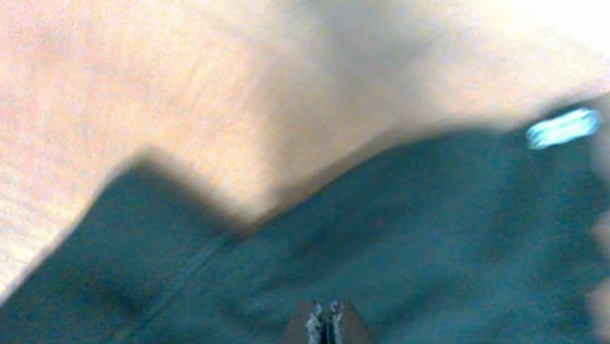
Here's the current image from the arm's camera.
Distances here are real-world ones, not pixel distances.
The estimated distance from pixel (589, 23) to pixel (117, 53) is 36.5 cm.
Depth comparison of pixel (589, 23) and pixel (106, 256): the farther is pixel (589, 23).
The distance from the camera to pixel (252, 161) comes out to 25.0 cm.
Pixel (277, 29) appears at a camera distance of 26.9 cm.
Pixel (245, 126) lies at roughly 25.3 cm from the camera.
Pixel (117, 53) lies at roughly 24.9 cm from the camera.
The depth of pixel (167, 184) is 23.8 cm.
